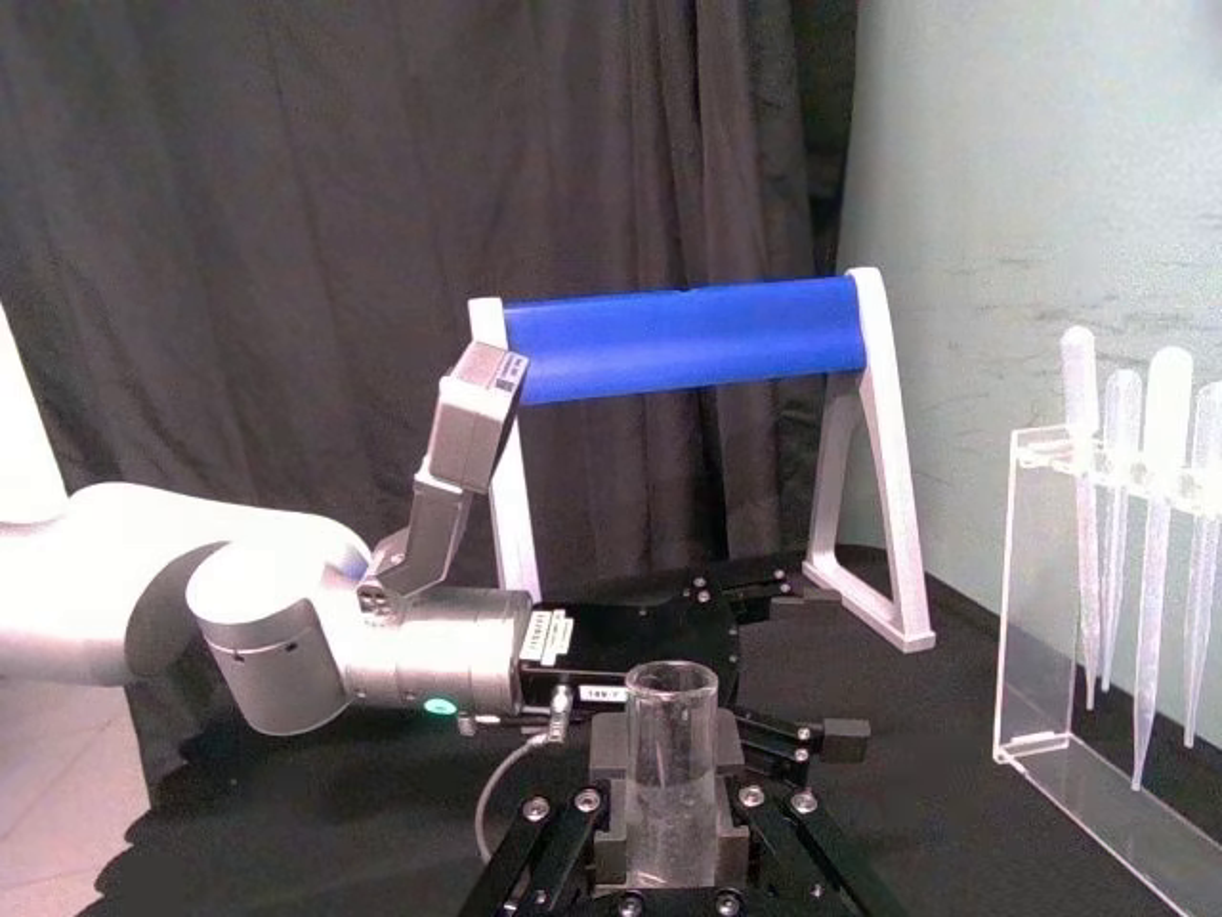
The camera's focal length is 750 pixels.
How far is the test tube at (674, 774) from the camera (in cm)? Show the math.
Real size ≈ 1.8 cm
Edges: (625, 774), (716, 774)
Size in the image = 716 - 625 = 91 px
Distance = focal length * real size / size in the image = 750 * 1.8 / 91 = 14.8 cm
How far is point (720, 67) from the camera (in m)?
0.805
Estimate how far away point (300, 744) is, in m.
0.498
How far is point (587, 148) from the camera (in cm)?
106.2
